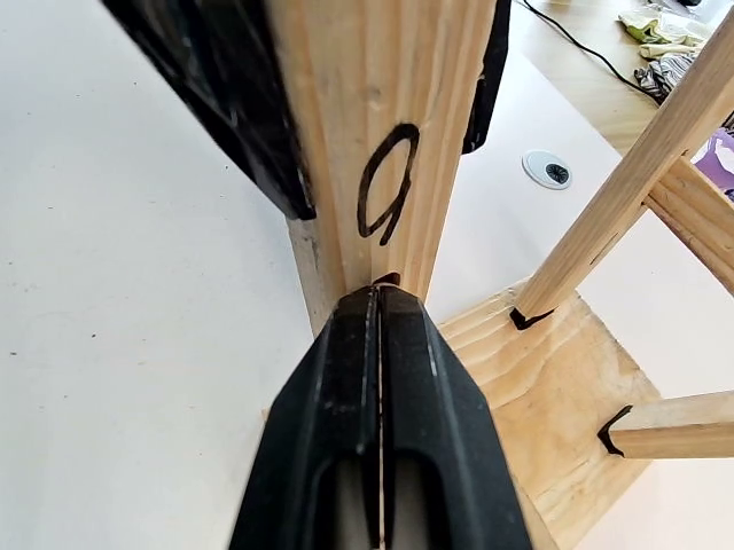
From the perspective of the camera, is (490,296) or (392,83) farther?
(490,296)

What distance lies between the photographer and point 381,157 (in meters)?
0.076

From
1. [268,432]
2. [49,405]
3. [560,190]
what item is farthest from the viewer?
[560,190]

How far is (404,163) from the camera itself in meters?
0.080

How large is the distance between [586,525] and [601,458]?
0.133 feet

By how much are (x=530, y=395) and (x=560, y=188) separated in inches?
8.77

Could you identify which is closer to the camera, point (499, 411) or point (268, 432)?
point (268, 432)

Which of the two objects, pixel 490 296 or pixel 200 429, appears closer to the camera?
pixel 200 429

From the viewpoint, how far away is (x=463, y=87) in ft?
0.247

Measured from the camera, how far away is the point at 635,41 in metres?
0.615

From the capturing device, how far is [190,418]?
0.187 m

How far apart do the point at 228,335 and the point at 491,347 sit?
0.172 metres

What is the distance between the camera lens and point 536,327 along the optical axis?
0.255 meters

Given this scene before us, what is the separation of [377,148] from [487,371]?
193 millimetres

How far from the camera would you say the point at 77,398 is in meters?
0.181

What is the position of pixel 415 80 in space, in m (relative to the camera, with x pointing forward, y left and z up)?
(0.069, -0.008, 0.040)

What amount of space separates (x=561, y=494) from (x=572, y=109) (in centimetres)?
42.3

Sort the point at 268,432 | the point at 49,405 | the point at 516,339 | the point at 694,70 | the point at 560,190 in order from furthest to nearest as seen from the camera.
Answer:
1. the point at 560,190
2. the point at 516,339
3. the point at 49,405
4. the point at 694,70
5. the point at 268,432

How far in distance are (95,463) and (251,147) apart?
19.2 cm

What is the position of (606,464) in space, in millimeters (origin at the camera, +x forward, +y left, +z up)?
(217, -143, -113)

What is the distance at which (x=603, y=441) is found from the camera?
0.223 metres

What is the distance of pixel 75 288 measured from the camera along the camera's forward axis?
0.207 metres

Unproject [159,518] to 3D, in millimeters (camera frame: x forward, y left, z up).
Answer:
(165, 102, -112)
